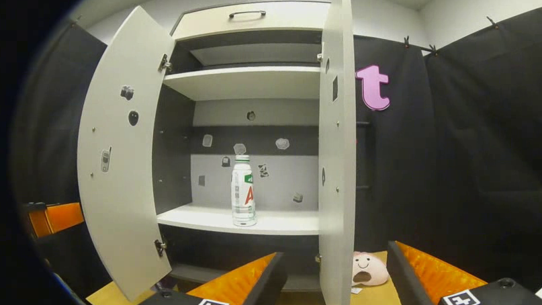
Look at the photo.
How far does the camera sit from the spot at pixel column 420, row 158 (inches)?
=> It's 36.2 in away.
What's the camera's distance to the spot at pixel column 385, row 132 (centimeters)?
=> I'd estimate 96.5 cm.
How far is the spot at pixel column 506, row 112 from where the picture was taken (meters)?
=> The depth is 0.493 m.
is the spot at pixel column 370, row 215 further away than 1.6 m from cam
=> no
